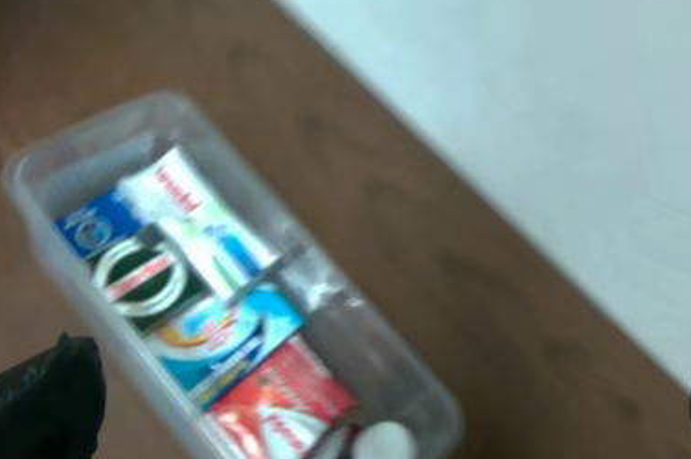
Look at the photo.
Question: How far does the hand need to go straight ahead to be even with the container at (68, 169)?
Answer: 0.293 meters.

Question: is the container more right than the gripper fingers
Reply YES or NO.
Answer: NO.

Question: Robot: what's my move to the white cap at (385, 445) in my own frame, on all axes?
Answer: Left by 0.008 meters, then down by 0.224 meters, then forward by 0.181 meters.

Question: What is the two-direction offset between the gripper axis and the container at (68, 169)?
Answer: Left by 0.225 meters, then down by 0.096 meters.

